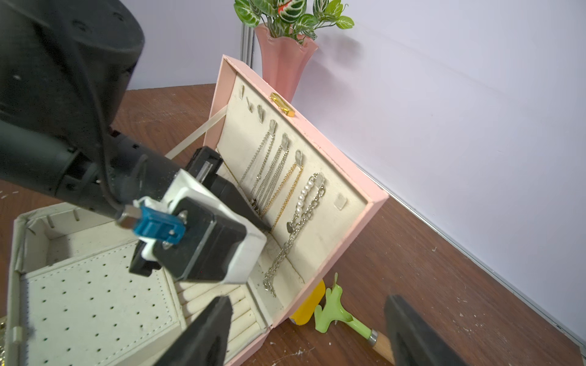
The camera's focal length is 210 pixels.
lateral gap from the gripper to the box seen at (68, 242) - left: 294 mm
the box seen at (68, 242) forward distance from tips along the gripper's axis - 135 mm
